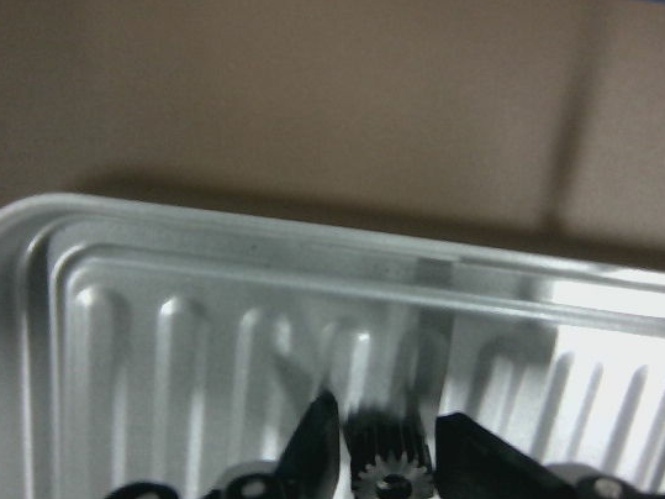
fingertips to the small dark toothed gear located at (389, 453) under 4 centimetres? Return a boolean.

true

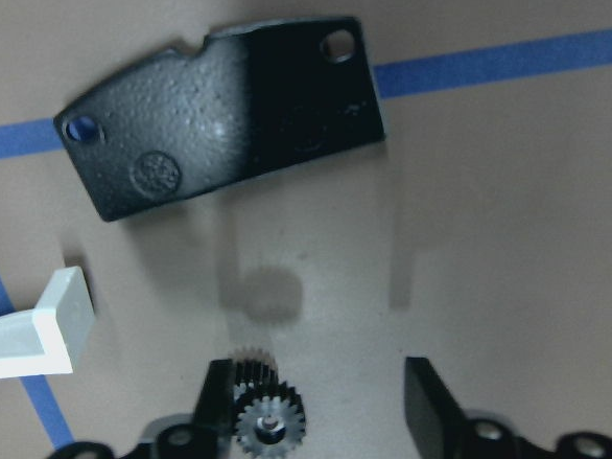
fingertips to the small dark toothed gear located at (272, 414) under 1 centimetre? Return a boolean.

false

